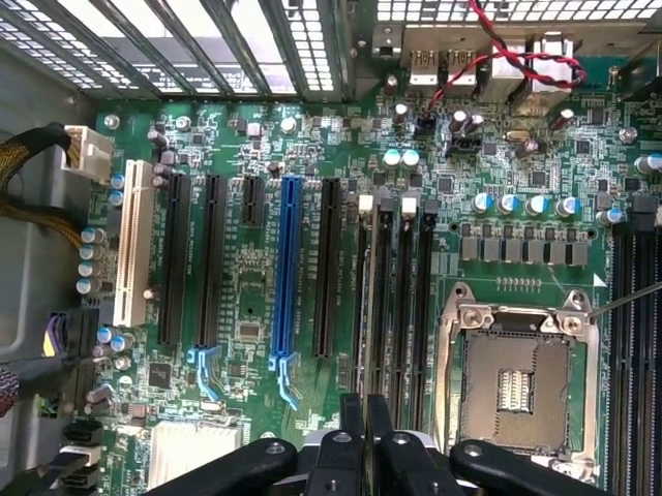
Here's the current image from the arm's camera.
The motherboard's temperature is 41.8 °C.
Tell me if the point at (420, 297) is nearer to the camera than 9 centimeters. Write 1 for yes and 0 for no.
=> 0
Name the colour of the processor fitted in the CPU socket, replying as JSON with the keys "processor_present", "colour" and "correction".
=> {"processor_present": false, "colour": null, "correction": "No processor is fitted; the CPU socket is empty."}
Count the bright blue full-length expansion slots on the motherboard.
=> Just one
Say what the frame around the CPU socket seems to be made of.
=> The frame around the CPU socket seems to be made of metal.
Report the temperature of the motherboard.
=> 41.8 °C
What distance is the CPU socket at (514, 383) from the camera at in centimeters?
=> 19.9 centimeters.
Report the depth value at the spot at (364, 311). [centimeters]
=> 20.7 centimeters.
